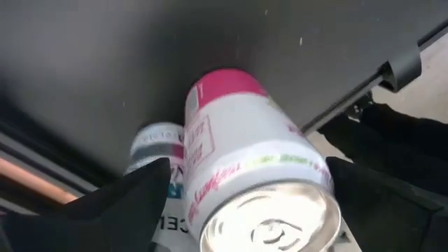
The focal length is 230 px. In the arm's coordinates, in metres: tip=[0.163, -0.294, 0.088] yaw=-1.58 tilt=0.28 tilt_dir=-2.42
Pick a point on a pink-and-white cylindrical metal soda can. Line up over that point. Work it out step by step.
Pink-and-white cylindrical metal soda can: pixel (253, 168)
Spot straight below the gripper: (246, 168)
Offset right in the picture ~ -0.005 m (measured in the arm's xy plane; from this camera angle, the point appears right of the landing spot)
Offset up in the picture ~ 0.021 m
Picture right, in the arm's axes = (cos(yaw), sin(yaw)) = (cos(-1.58), sin(-1.58)) = (-0.009, -1.000)
Picture up, in the arm's axes = (-sin(yaw), cos(yaw)) = (1.000, -0.009)
Move = offset right * picture right + offset up * picture up = -0.005 * (-0.009, -1.000) + 0.021 * (1.000, -0.009) = (0.021, 0.005) m
Target = tip + move = (0.163, -0.294) + (0.021, 0.005) = (0.184, -0.289) m
Length of the move = sqrt(0.021**2 + 0.005**2) = 0.022 m
Already lined up (within 0.02 m)? 0.022 >= 0.02, so no
